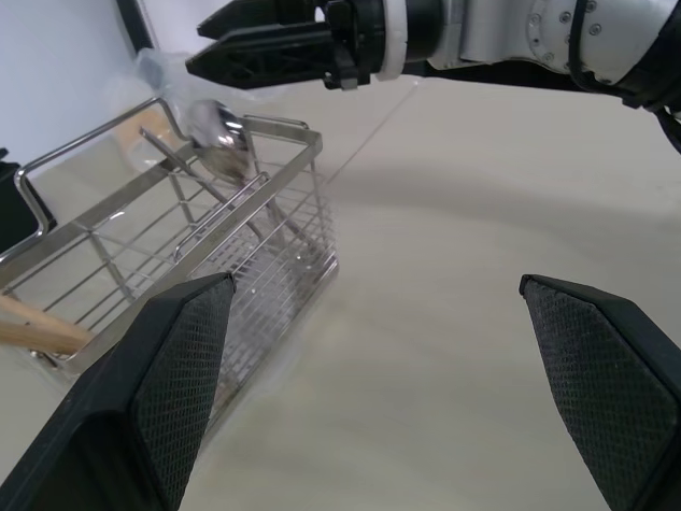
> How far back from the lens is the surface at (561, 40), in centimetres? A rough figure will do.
The depth is 23 cm.
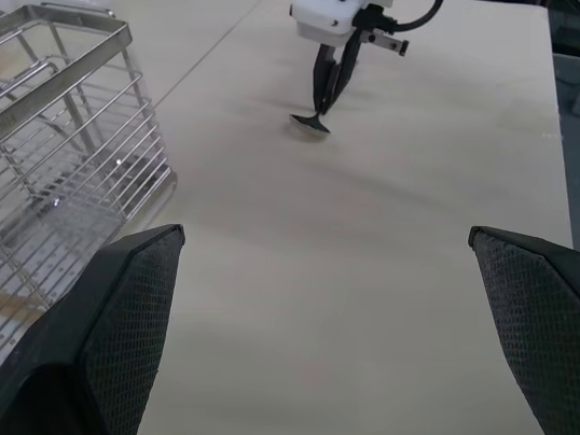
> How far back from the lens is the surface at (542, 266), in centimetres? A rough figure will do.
The depth is 7 cm.
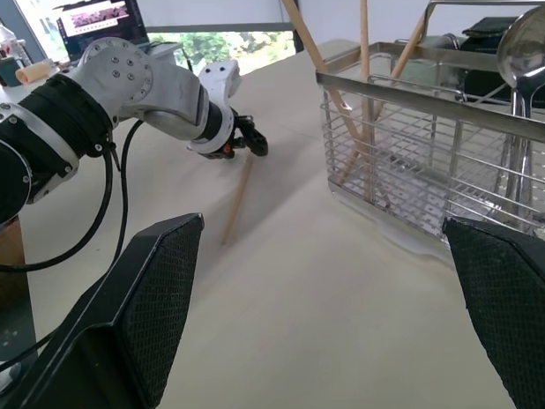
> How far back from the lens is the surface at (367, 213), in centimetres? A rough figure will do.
The depth is 35 cm.
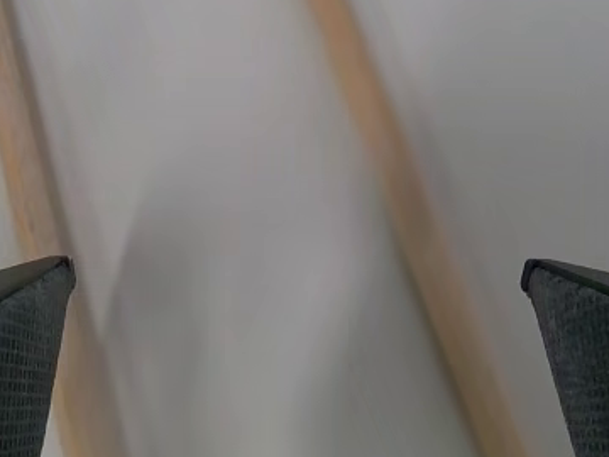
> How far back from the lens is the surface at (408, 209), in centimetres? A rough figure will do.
The depth is 13 cm.
